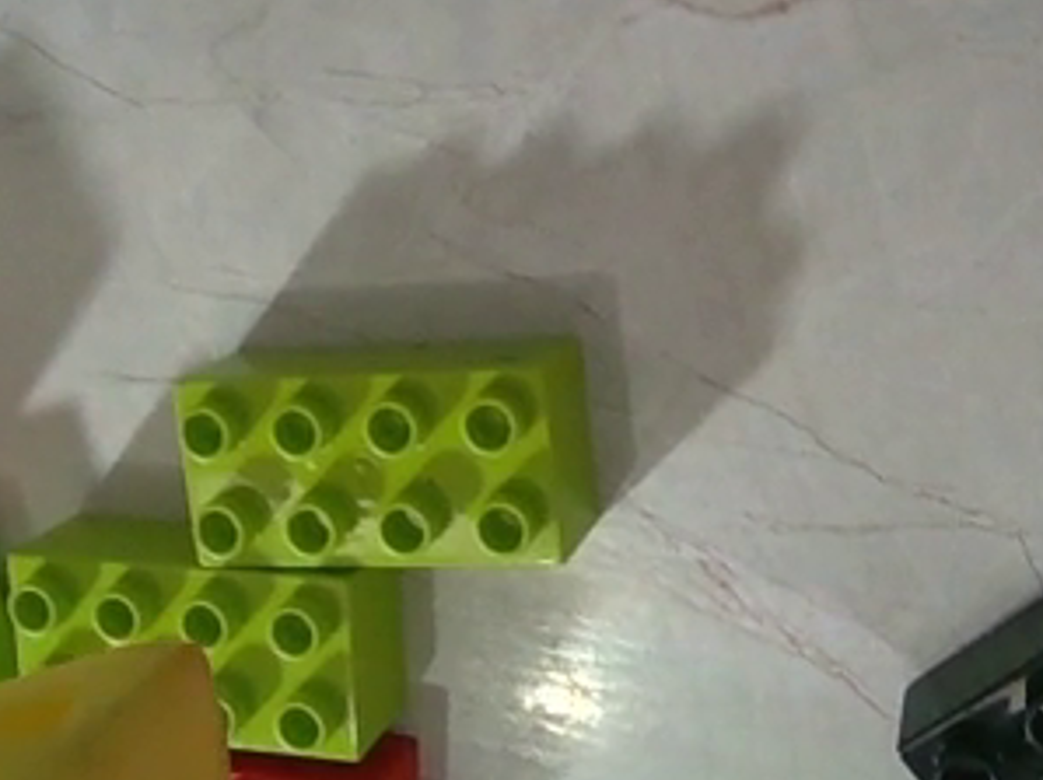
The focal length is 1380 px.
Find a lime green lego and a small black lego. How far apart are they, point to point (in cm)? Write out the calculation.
Lime green lego: at (306, 645), depth ≈ 22.1 cm
Small black lego: at (1027, 732), depth ≈ 19.2 cm
Offset in the image plane ≈ 10.9 cm
Depth offset = 22.1 - 19.2 = 2.9 cm
Straight-line distance = √(offset in the image plane² + depth offset²) = √(10.9² + 2.9²) = 11.3 cm
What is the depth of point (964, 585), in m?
0.21
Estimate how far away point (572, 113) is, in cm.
21.9
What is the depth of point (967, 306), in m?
0.21
